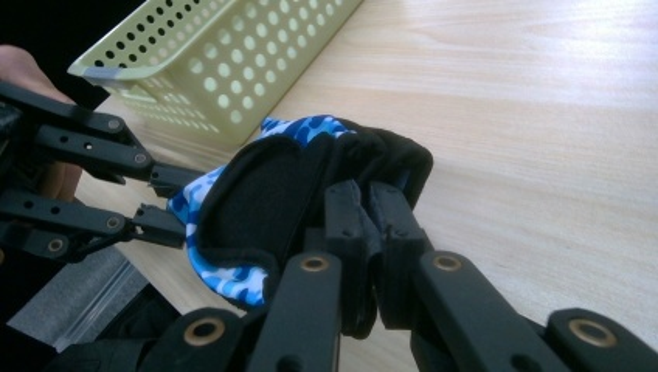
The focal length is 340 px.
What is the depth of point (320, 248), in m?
0.080
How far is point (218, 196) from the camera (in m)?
0.106
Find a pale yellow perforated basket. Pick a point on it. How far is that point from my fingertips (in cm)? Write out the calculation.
Where the fingertips would meet: pixel (355, 205), depth ~ 11.2 cm
Pale yellow perforated basket: pixel (202, 59), depth ~ 22.1 cm
Ahead = object depth - fingertip depth = 22.1 - 11.2 = 10.9 cm
Right of the fingertips ~ -9.1 cm
Down from the fingertips ~ -9.0 cm
Total distance = sqrt(ahead**2 + right**2 + down**2) = sqrt(10.9**2 + (-9.1)**2 + (-9.0)**2) = 16.8 cm
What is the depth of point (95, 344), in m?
0.311
